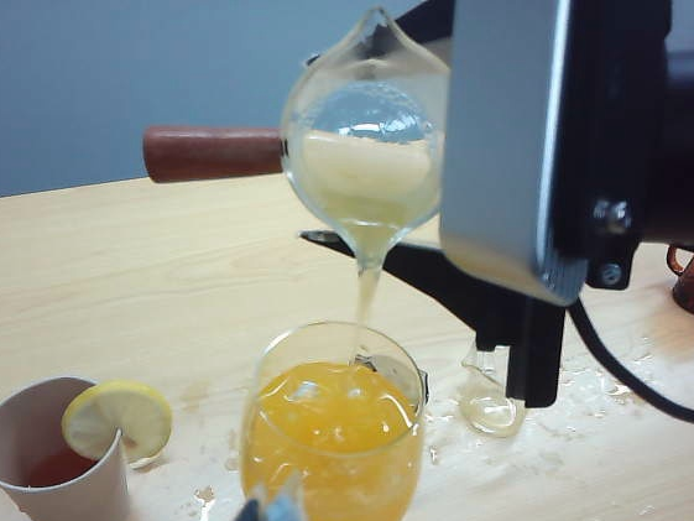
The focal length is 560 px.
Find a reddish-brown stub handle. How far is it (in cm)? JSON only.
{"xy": [179, 154], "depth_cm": 18.4}
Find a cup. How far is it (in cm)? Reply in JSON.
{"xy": [78, 510], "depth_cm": 31.1}
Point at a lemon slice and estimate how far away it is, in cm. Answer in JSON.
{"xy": [125, 405], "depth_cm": 31.0}
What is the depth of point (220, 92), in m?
0.71
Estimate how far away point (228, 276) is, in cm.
55.4
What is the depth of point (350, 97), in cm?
17.3
